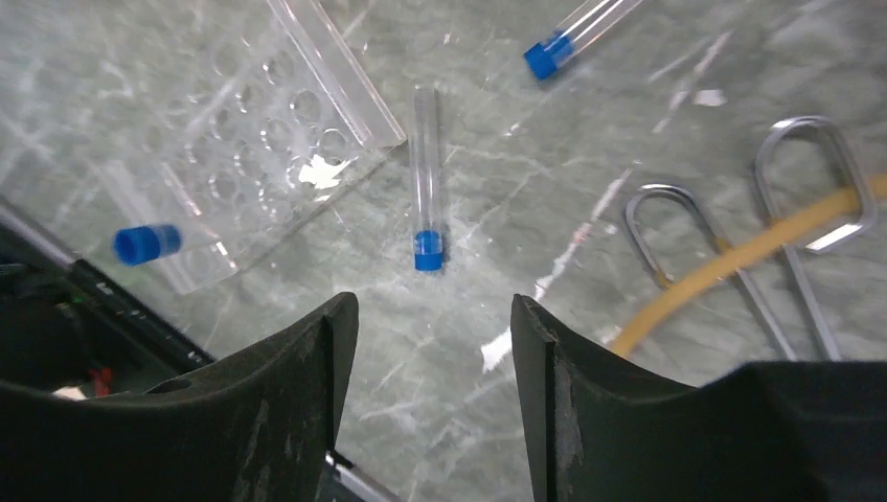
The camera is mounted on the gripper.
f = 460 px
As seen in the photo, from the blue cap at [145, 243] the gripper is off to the right.
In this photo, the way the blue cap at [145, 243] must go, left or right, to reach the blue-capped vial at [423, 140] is right.
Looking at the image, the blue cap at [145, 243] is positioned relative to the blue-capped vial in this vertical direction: down.
